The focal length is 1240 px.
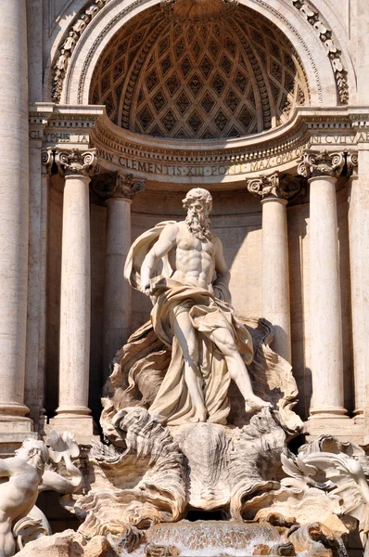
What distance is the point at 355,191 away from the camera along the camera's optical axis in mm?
22531

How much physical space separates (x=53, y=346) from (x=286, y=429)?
4547mm

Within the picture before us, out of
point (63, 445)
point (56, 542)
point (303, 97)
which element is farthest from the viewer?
point (303, 97)

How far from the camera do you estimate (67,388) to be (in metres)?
21.3

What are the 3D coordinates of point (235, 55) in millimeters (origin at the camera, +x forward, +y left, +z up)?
(24156, -981, 4329)

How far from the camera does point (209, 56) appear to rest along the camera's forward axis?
79.8 ft

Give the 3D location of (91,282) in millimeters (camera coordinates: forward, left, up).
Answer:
(23625, 1769, -79)

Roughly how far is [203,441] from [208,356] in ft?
6.02

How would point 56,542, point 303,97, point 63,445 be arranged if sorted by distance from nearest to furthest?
point 56,542 → point 63,445 → point 303,97

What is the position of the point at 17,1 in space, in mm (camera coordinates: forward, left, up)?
(21703, 2919, 4827)

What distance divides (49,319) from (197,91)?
564 centimetres

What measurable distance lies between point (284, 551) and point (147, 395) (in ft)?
17.2

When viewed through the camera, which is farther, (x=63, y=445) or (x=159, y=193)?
(x=159, y=193)

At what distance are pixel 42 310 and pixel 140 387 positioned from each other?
2172mm

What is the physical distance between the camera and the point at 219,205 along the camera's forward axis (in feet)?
81.6

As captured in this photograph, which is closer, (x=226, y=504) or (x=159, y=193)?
(x=226, y=504)

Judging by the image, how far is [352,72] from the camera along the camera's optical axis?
22.8 metres

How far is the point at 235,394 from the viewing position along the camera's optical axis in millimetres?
22031

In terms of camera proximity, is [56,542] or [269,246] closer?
[56,542]

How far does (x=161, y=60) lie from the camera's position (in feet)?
79.0

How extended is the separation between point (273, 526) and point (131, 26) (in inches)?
385

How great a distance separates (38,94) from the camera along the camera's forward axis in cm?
2227

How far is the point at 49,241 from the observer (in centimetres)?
2253
